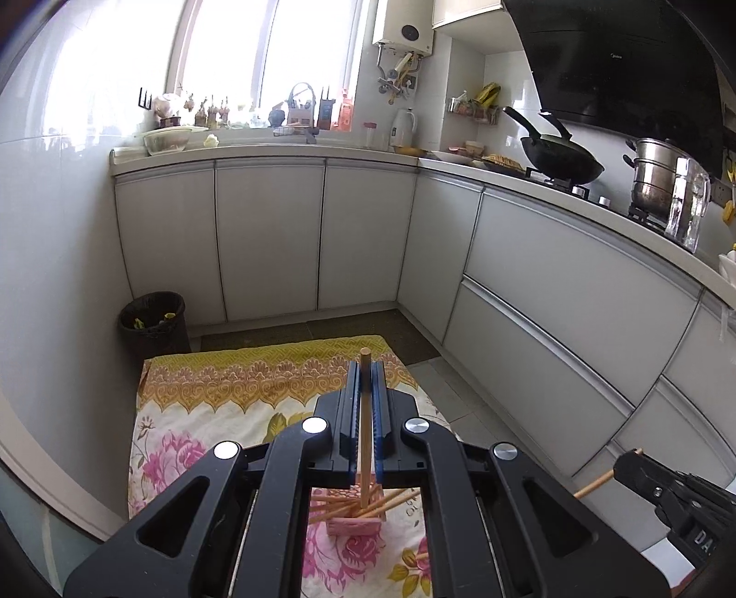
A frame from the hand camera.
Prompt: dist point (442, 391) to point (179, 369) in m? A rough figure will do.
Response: Approximately 0.88m.

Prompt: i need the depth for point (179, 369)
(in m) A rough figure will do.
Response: The camera is 0.53m from point (179, 369).

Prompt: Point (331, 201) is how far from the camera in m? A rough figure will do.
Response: The camera is 1.03m from point (331, 201).

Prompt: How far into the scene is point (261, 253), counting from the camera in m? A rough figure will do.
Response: Around 1.02m.

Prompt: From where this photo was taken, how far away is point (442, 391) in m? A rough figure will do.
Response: 1.02m, roughly.

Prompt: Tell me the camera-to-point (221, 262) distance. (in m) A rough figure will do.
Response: I'd say 0.96m.

